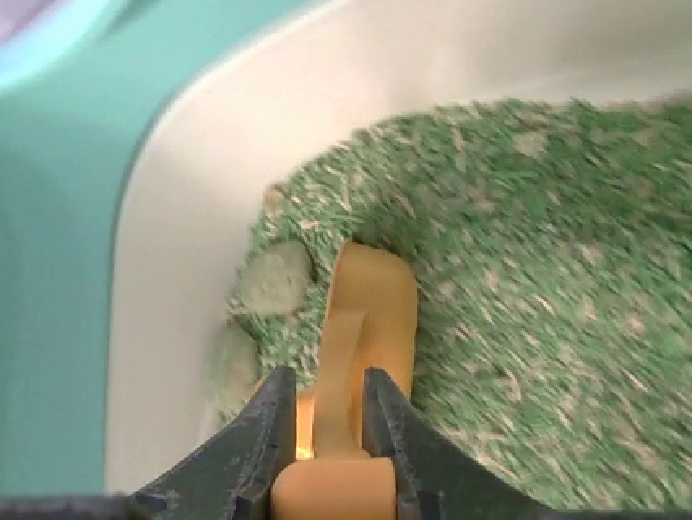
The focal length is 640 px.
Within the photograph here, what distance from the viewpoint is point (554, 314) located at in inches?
8.88

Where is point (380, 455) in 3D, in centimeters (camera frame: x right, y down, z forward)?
(0.5, 3.0, 9.5)

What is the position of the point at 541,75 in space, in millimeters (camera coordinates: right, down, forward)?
(71, -66, 234)

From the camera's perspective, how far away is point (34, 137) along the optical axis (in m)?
0.202

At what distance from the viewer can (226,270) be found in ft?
1.028

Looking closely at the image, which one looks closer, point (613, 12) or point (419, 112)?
point (613, 12)

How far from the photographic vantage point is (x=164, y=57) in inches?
8.26

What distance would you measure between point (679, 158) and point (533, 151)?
0.050 meters

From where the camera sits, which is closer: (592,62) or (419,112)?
(592,62)

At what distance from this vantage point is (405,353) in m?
0.203

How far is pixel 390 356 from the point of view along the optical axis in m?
0.195

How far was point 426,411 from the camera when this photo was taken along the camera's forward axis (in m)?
0.251

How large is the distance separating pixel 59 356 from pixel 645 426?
0.672 feet

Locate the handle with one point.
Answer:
[359, 324]

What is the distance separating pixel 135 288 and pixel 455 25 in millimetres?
168

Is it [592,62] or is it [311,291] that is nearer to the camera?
[592,62]

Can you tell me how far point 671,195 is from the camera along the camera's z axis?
0.681 ft

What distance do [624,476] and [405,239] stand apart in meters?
0.120
